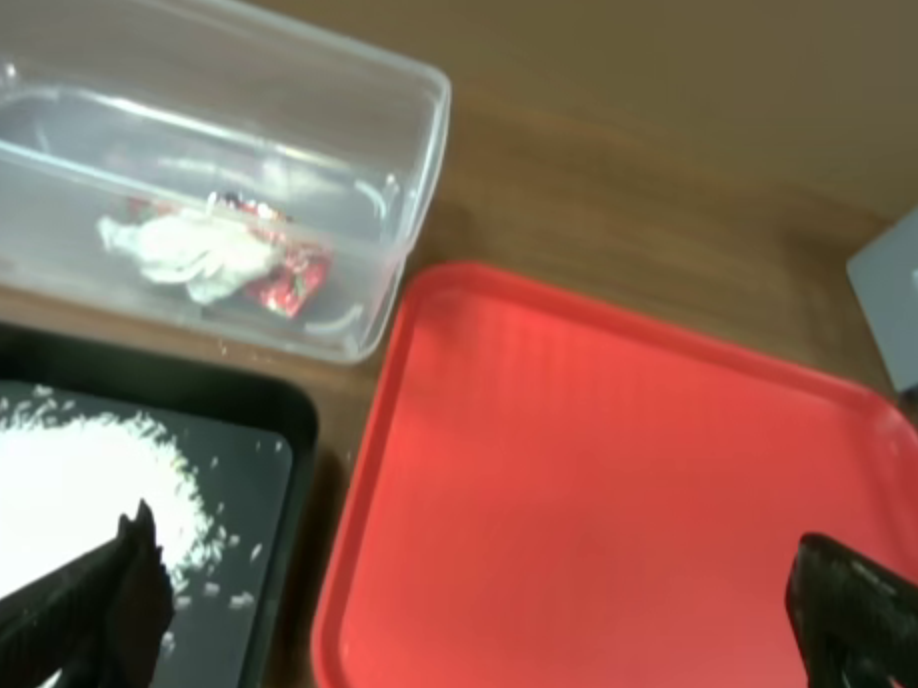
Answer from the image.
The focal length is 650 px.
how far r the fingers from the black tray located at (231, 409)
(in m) About 0.281 m.
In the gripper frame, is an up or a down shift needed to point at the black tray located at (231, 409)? Down.
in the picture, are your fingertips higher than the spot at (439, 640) Yes.
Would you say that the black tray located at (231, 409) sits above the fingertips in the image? Yes.
